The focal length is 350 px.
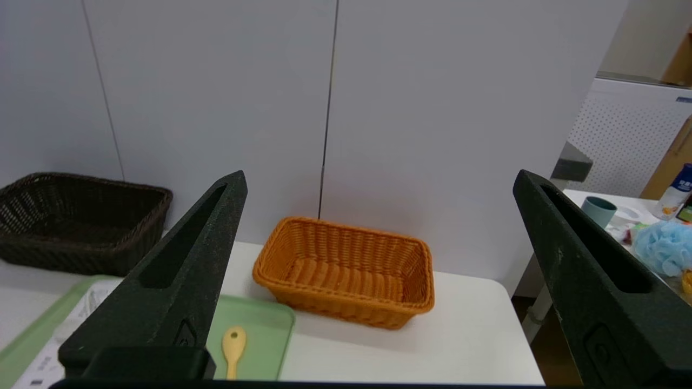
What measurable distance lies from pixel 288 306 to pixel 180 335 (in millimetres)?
546

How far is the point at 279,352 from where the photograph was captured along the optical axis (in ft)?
1.700

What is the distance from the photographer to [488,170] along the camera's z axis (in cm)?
60.4

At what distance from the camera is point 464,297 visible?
0.664 m

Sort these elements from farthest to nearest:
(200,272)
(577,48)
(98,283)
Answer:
(98,283) > (577,48) > (200,272)

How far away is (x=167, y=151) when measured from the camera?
65.8 cm

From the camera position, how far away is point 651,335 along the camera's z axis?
63 millimetres

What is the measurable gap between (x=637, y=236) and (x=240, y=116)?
2.980 ft

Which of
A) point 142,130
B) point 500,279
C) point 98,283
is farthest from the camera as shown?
point 500,279

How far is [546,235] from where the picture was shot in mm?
98

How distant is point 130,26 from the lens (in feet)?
1.796

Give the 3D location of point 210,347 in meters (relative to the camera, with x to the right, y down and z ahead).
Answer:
(-0.202, 0.220, 0.510)

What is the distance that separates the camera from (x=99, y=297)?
0.523 metres

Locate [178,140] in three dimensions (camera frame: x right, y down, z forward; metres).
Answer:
(-0.314, -0.104, 0.644)

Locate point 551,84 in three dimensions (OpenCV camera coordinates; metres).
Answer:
(0.303, -0.168, 0.522)

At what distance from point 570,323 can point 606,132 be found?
58.91 inches

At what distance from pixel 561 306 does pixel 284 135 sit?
56.9 cm

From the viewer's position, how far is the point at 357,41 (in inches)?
20.47

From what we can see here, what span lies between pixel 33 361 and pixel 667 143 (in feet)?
5.928

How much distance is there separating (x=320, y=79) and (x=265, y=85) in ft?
0.306

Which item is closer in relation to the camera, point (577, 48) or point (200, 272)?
point (200, 272)

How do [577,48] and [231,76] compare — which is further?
[231,76]

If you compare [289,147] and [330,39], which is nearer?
[330,39]
